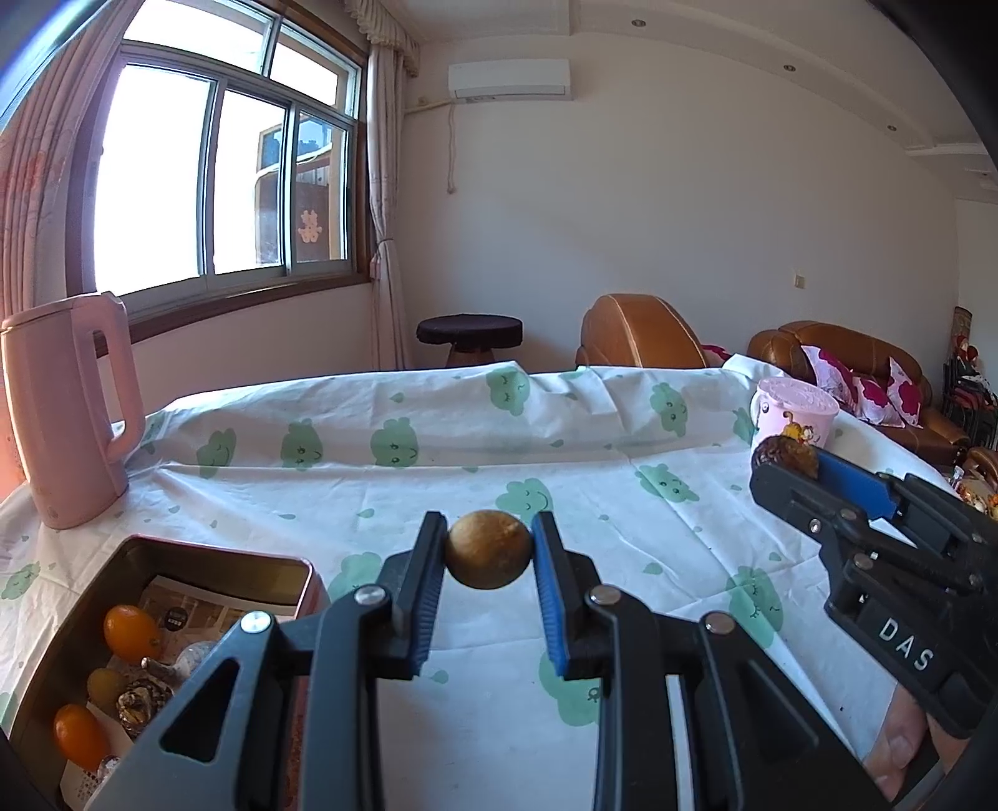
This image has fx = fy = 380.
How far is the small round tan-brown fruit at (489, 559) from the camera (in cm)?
11.3
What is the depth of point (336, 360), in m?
1.90
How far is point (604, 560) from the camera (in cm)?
22.7
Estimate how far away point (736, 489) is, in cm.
29.6
